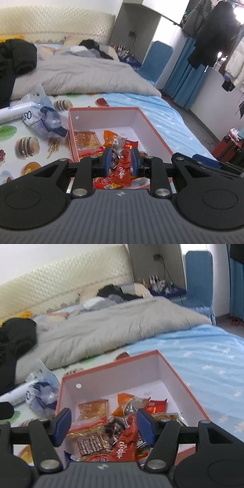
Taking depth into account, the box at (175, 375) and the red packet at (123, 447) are 211 millimetres apart.
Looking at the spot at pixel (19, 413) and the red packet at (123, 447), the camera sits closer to the red packet at (123, 447).
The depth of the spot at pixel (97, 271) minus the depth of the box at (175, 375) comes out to 1311 millimetres.
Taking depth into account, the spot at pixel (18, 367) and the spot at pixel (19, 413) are 259 millimetres apart.
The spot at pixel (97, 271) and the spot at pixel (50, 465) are 2005 millimetres apart.
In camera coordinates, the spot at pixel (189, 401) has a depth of 375 millimetres.
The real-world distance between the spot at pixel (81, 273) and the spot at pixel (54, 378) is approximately 1496 millimetres.
